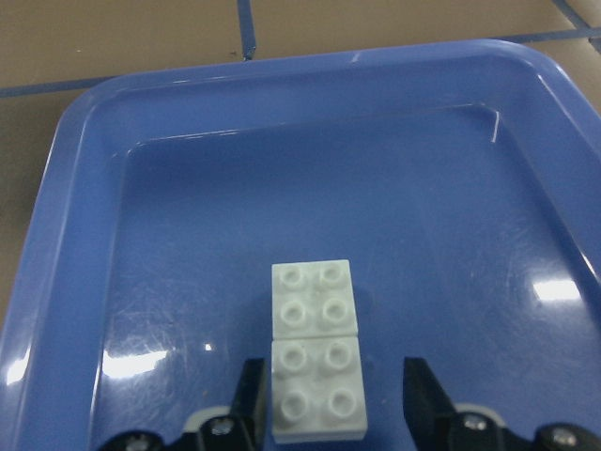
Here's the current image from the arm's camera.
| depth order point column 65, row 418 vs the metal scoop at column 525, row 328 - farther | metal scoop not found |
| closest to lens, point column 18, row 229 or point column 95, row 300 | point column 95, row 300 |
